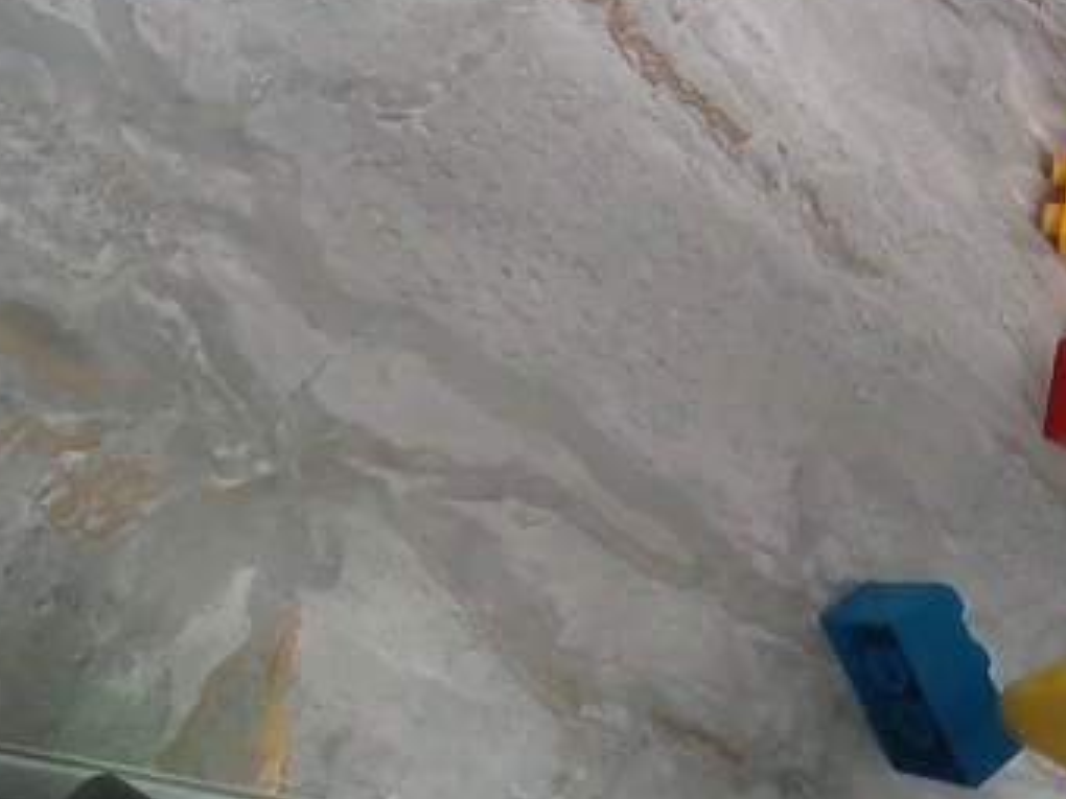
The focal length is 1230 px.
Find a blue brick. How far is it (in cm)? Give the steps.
Position in the image: (904, 647)
Endpoints: (877, 584), (974, 784)
Apparent size = √((974 − 877)² + (784 − 584)²) = 222 px
Real size ≈ 5.3 cm
Depth = focal length × real size ÷ apparent size = 1230 × 5.3 ÷ 222 = 29.4 cm
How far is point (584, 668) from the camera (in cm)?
29.8
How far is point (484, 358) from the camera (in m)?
0.298
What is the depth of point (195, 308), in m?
0.273
